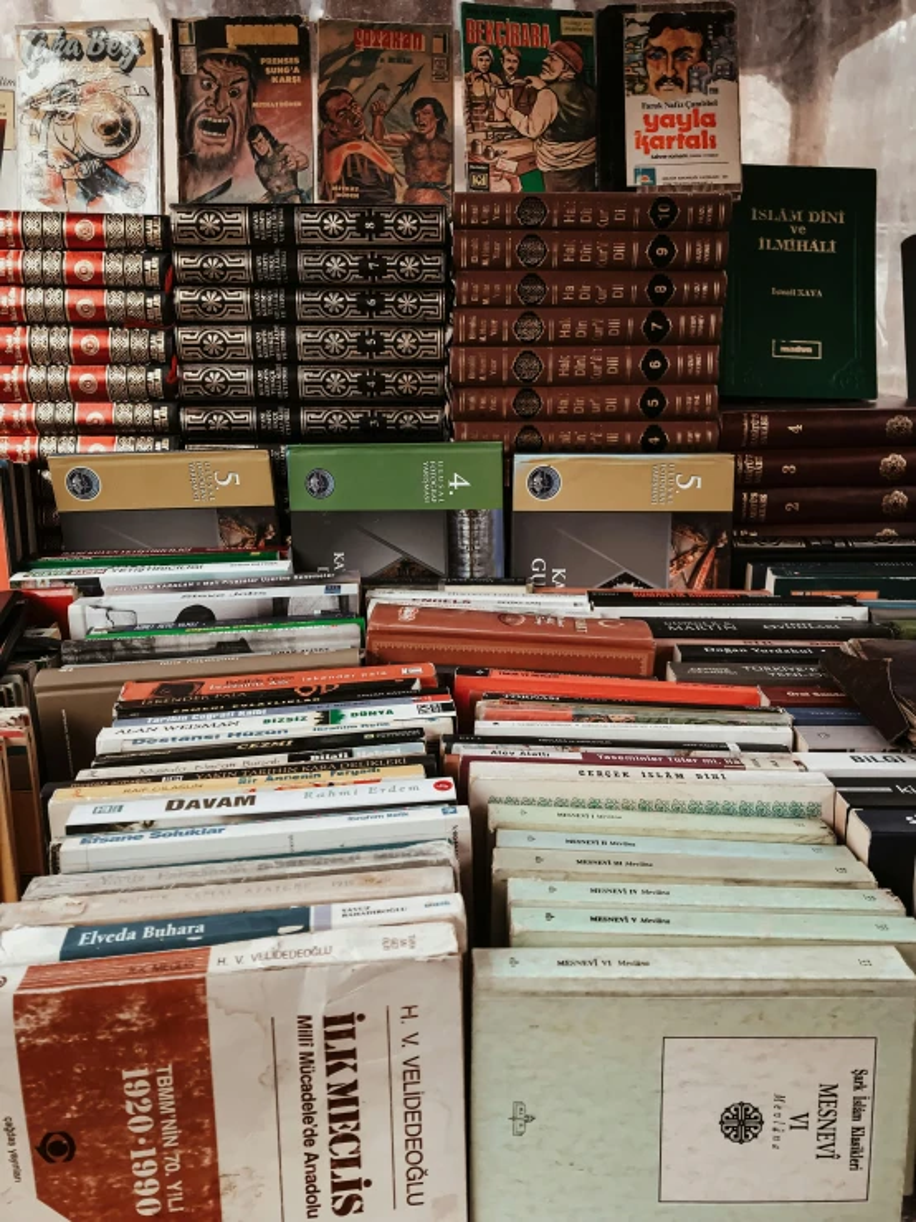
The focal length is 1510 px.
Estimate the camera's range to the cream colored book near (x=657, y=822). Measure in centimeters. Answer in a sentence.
The cream colored book near (x=657, y=822) appears at a camera distance of 88.7cm.
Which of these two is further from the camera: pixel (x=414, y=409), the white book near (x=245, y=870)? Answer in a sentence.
Between pixel (x=414, y=409) and the white book near (x=245, y=870), the object deeper in the scene is pixel (x=414, y=409).
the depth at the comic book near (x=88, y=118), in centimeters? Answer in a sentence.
Along the camera's viewing axis, the comic book near (x=88, y=118) is 135.7cm out.
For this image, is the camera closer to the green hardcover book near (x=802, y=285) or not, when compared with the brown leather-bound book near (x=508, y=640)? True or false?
False
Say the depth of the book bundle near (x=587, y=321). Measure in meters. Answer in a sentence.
From the viewpoint of this photo, the book bundle near (x=587, y=321) is 1.311m away.
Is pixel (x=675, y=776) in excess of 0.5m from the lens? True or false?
True
